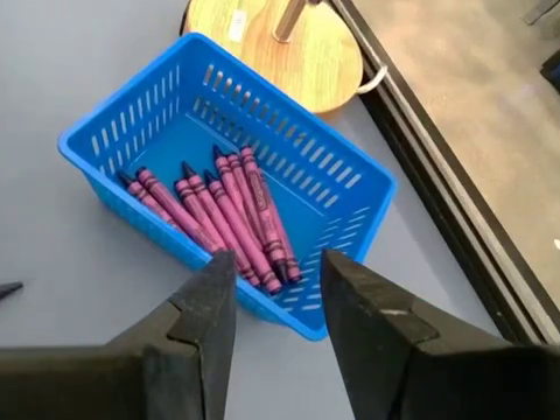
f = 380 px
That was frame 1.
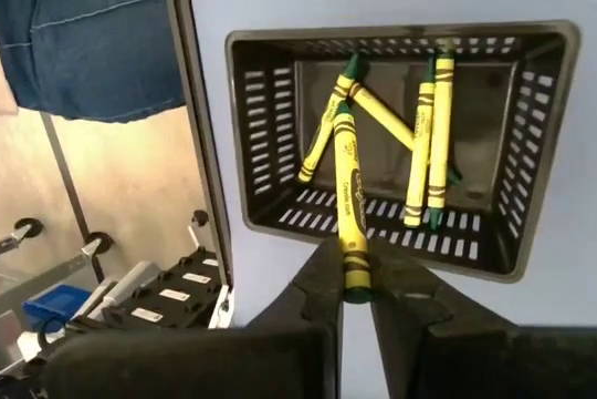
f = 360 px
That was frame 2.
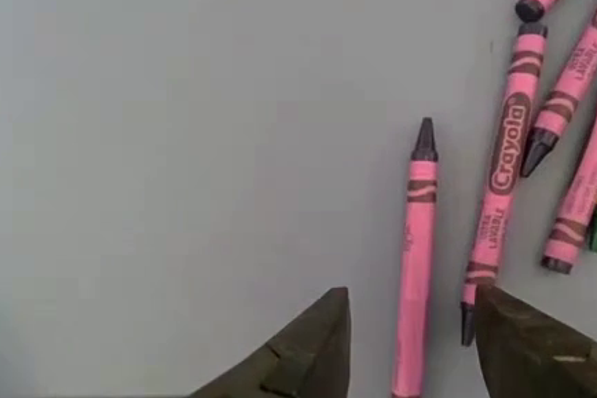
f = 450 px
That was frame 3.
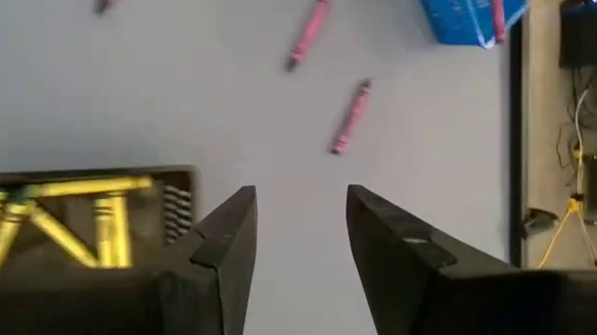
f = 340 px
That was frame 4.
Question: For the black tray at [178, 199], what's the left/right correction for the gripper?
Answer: left: 7.8 centimetres

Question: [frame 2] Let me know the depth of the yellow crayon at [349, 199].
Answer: about 11.4 centimetres

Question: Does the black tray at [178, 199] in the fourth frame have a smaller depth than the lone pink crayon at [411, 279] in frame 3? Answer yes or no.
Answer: no

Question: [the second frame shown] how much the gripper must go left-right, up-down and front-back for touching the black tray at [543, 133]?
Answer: right: 7.9 centimetres, up: 2.9 centimetres and forward: 4.8 centimetres

